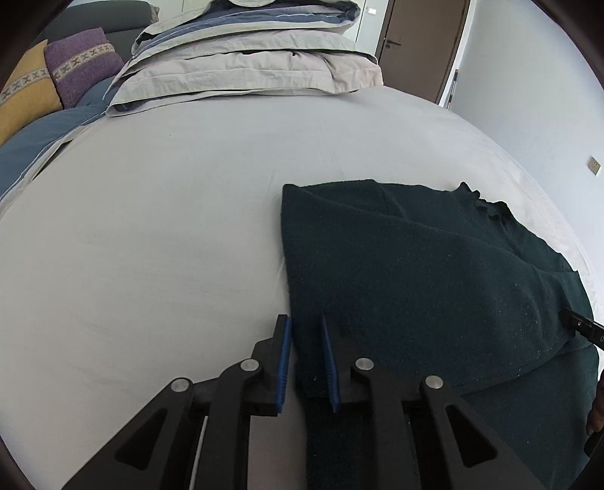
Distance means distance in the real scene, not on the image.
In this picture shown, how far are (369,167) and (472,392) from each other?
9.54 inches

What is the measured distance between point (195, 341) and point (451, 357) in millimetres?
144

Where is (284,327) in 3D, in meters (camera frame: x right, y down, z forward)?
(-0.008, 0.032, 0.101)

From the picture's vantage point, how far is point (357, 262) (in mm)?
138

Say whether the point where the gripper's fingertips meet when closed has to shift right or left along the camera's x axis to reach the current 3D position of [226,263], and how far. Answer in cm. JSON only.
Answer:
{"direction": "left", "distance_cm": 4.7}

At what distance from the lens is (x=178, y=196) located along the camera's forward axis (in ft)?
0.58

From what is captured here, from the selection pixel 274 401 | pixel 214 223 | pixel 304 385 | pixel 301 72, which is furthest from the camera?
pixel 301 72

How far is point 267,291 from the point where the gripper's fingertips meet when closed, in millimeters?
25

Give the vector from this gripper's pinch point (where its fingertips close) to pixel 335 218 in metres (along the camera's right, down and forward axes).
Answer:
(0.025, -0.062, 0.029)

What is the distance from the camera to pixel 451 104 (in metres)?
1.74

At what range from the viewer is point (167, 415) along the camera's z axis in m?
0.05

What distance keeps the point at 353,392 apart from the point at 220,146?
0.28 metres

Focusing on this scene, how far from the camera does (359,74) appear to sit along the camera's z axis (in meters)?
0.40

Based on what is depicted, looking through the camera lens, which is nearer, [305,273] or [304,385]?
[304,385]

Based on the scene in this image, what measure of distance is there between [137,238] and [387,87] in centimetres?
129.5

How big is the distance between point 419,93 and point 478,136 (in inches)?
76.26

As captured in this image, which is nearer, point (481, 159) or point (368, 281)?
point (368, 281)

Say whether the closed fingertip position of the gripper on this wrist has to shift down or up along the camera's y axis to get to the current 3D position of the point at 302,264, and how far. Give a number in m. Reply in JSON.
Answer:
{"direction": "up", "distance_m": 0.031}

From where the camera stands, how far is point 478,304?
0.408 ft

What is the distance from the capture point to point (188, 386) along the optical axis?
6.1cm

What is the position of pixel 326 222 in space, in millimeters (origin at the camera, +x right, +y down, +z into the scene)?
(18, -24, 157)

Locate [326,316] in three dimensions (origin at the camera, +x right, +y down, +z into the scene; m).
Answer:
(0.013, 0.029, 0.111)

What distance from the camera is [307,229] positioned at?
0.15m

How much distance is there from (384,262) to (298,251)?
0.06 m

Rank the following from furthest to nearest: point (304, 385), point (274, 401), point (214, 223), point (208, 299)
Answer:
point (214, 223) → point (208, 299) → point (304, 385) → point (274, 401)

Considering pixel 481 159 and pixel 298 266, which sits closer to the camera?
pixel 298 266

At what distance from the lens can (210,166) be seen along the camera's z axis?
21.0 centimetres
